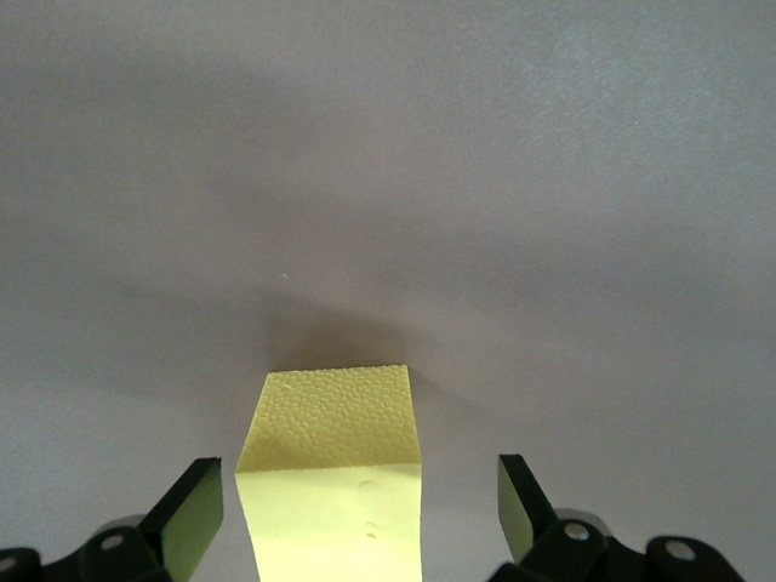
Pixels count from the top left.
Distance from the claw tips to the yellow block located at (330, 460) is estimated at 1.9 cm.
